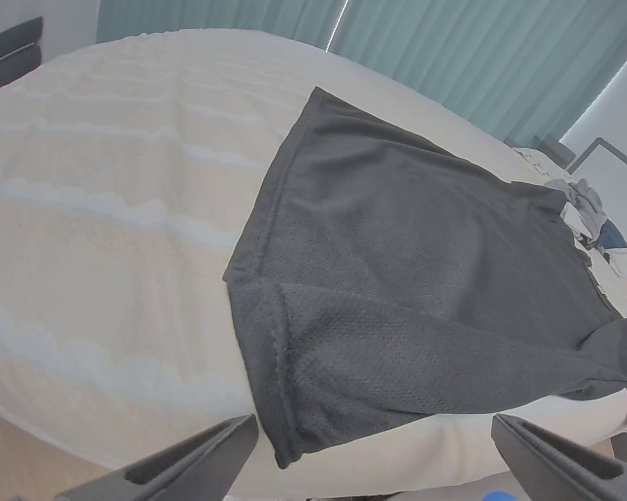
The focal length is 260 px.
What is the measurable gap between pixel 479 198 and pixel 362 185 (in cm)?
20.0

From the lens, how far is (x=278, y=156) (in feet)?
0.661

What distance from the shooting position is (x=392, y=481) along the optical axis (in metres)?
0.089

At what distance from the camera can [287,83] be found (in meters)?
0.379

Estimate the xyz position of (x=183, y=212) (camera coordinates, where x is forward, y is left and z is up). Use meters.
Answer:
(0.138, 0.071, 0.022)

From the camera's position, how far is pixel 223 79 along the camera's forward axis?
12.53 inches

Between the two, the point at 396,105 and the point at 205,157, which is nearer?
the point at 205,157

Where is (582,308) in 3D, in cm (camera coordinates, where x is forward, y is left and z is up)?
(21.6, -35.3, -6.3)

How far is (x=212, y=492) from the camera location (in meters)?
0.056

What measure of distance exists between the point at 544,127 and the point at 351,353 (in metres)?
2.284

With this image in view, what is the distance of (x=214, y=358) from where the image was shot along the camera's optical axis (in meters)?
0.095

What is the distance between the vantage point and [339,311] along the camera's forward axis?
110 mm

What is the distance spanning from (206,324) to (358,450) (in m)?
0.084

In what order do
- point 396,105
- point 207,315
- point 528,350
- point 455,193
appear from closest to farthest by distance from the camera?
point 207,315
point 528,350
point 455,193
point 396,105

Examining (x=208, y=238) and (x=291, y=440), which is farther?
(x=208, y=238)

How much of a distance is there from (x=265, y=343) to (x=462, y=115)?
189.8 cm

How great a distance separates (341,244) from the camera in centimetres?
14.9

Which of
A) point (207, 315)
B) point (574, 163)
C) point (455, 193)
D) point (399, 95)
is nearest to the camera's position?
point (207, 315)

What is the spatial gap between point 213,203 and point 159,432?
0.118 meters

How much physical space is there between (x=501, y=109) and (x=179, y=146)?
197.4 cm

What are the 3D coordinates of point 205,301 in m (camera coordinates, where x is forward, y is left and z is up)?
(0.109, 0.047, -0.020)

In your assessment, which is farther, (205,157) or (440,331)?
(205,157)

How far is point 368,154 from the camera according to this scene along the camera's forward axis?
25.5 centimetres
